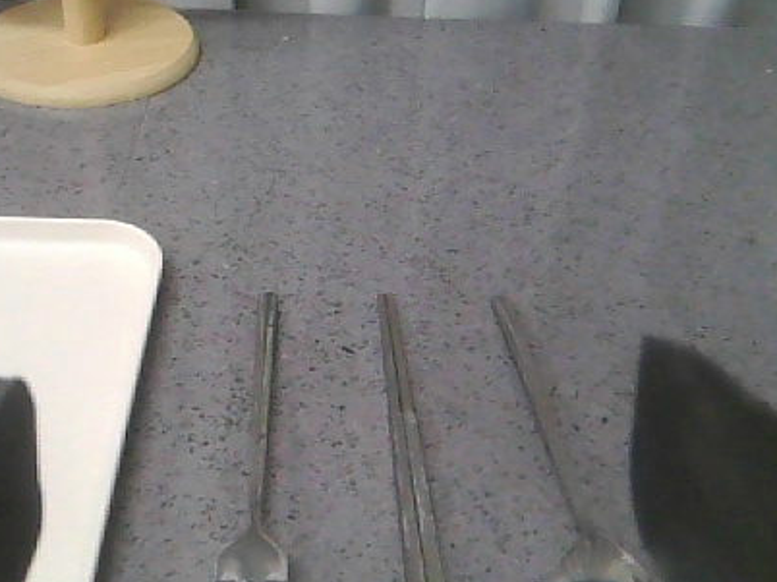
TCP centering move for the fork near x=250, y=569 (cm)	left 2.9 / down 16.8
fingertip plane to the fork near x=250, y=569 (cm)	16.0
